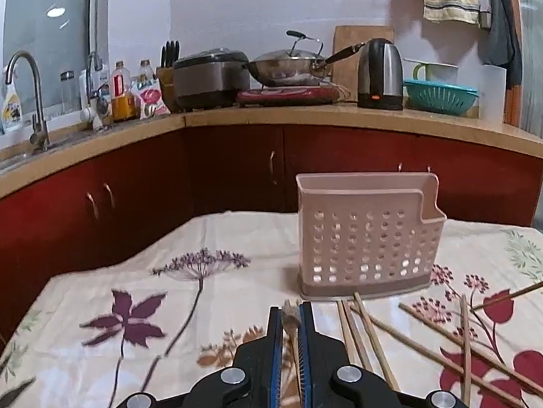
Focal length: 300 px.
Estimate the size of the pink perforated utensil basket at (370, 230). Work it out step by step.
Physical size ≈ 15.7 cm
Edges: (370, 172), (373, 296)
Size in the image = √((373 − 370)² + (296 − 172)²) = 124 px
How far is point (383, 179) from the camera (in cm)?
36.6
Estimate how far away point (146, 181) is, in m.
0.810
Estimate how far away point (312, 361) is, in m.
0.089
